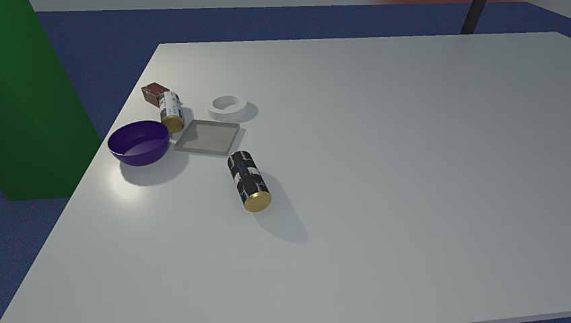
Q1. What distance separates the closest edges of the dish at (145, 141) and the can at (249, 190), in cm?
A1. 15

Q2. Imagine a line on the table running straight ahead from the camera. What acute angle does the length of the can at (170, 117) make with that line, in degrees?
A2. 20

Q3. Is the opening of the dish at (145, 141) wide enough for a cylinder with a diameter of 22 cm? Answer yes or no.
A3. No

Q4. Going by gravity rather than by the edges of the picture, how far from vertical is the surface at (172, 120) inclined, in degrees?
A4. 2

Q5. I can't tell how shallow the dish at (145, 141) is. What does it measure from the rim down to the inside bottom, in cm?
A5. 4

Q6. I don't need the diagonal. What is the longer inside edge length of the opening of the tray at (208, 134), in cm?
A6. 12

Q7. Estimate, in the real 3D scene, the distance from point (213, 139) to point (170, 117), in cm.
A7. 11

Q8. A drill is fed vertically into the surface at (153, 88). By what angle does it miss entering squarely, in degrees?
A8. 0

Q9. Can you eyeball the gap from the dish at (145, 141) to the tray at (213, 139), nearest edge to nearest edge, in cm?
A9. 1

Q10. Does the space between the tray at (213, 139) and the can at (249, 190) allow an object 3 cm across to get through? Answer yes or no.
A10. Yes

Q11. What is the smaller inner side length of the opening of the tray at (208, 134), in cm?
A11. 11

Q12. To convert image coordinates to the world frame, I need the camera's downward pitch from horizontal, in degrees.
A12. 42

